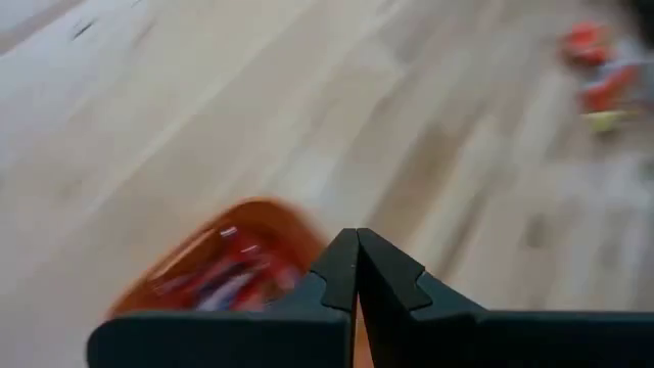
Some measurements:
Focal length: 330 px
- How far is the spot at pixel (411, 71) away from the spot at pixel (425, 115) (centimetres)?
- It's about 4.0 centimetres.
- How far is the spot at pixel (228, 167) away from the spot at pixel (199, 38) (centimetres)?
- It's about 8.8 centimetres.
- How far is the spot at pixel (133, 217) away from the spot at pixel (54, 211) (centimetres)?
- It's about 3.7 centimetres.
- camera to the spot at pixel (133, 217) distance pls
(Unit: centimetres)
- Its depth is about 18.6 centimetres.
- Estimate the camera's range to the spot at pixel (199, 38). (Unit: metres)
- Looks like 0.218 metres.
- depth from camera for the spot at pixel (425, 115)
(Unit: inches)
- 11.2 inches from the camera.
